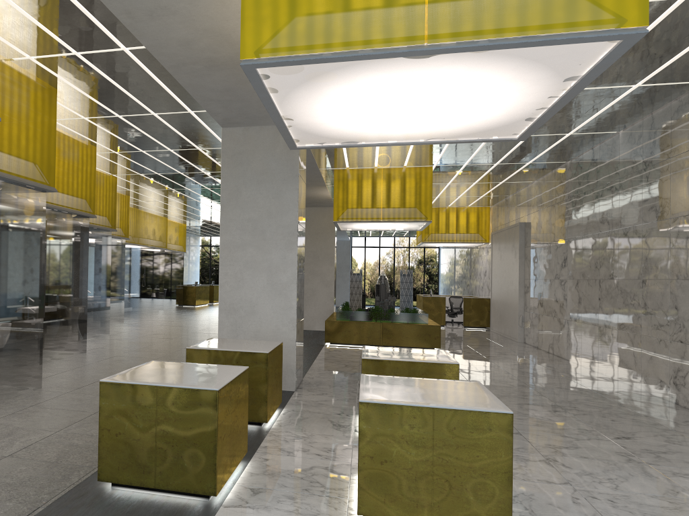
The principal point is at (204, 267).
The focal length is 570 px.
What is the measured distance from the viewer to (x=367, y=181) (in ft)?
61.6

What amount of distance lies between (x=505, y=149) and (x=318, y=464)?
12.4 metres

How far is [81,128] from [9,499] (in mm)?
10532

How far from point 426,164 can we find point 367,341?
19.6 ft

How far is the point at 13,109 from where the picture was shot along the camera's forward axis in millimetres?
9995

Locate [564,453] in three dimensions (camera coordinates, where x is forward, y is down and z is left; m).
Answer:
(7.64, 2.49, -4.77)

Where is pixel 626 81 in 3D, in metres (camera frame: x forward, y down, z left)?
(10.23, -3.30, -7.52)

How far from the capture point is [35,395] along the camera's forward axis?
415 inches

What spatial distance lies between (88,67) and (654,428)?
36.2 ft

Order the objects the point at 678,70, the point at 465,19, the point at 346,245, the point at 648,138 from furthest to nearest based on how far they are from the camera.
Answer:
the point at 346,245 > the point at 648,138 > the point at 678,70 > the point at 465,19

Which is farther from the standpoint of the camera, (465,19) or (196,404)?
(196,404)

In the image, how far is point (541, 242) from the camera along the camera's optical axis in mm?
19697

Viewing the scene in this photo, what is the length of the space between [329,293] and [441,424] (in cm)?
1997

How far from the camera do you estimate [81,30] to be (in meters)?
8.58

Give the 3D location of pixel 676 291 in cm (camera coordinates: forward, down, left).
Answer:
(1105, 47, -907)

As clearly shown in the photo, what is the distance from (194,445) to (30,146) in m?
6.95

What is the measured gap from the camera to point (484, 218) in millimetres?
27740

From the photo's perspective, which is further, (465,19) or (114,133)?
(114,133)

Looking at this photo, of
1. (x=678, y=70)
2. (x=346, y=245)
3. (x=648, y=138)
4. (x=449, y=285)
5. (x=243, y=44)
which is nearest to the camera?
(x=243, y=44)

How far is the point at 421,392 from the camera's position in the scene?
5.73 metres

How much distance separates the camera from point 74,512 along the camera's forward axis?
5419mm

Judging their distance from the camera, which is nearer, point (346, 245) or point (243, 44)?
point (243, 44)

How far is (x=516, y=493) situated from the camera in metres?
6.17
